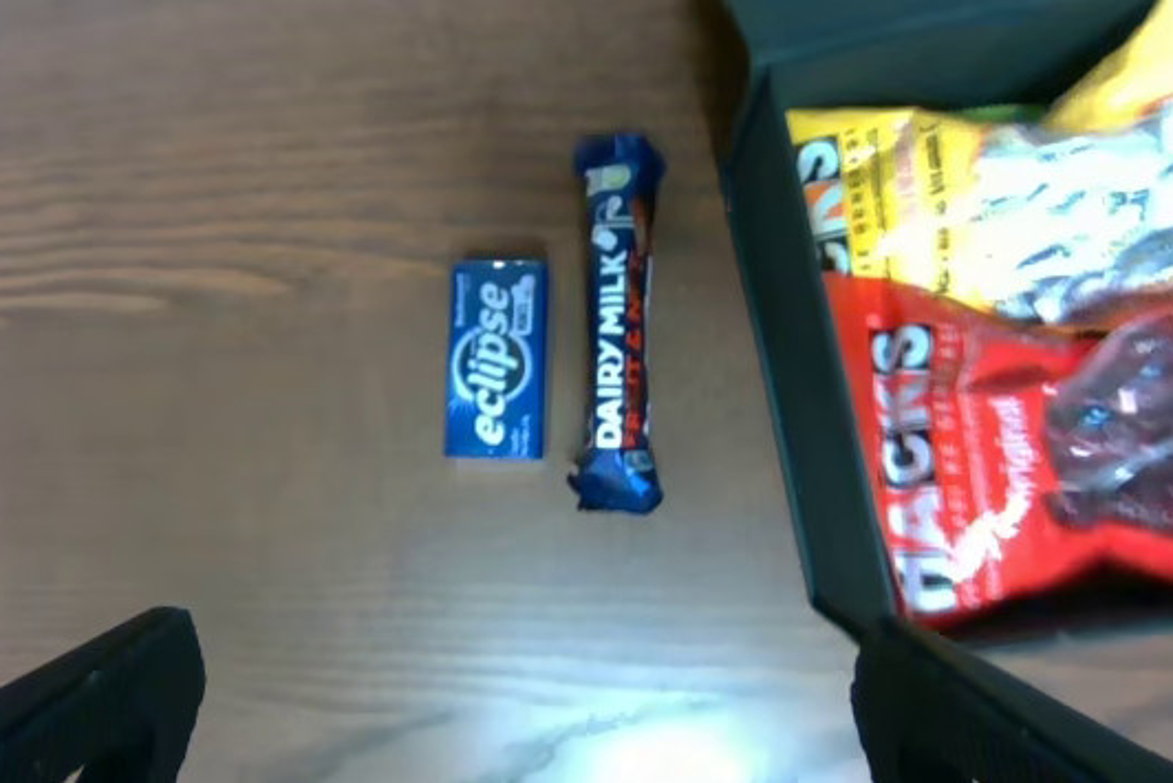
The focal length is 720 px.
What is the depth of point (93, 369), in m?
0.32
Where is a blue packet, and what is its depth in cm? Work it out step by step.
Position in the image: (499, 285)
Endpoints: (494, 458), (500, 262)
Size in the image = sqrt((500 - 494)^2 + (458 - 262)^2) = 196 px
Real size: about 7.6 cm
Depth = focal length * real size / size in the image = 720 * 7.6 / 196 = 27.9 cm
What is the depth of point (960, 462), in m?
0.20
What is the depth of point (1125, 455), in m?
0.20
